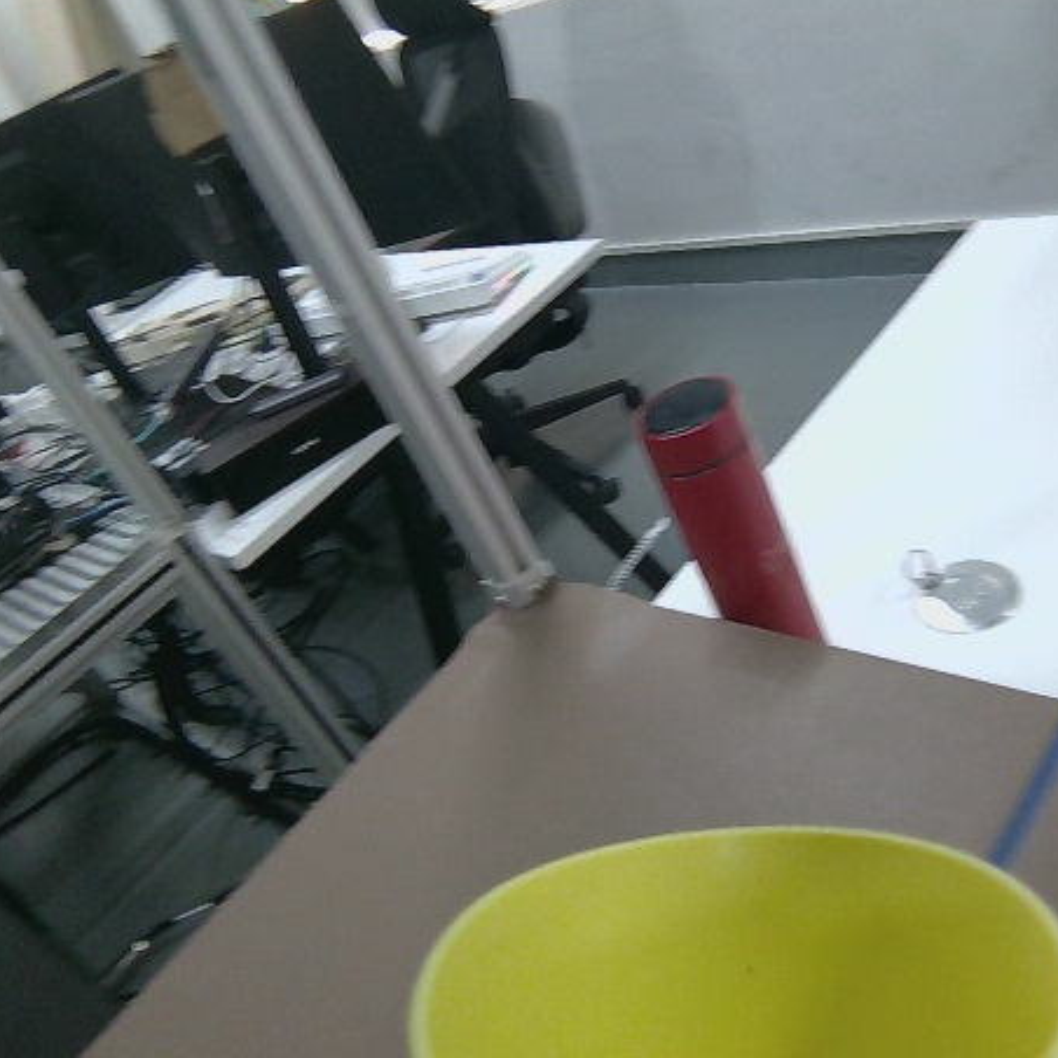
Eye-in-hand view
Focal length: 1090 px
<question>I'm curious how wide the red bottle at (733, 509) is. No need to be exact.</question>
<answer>6 centimeters</answer>
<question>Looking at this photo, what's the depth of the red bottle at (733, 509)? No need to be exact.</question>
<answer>62 centimeters</answer>
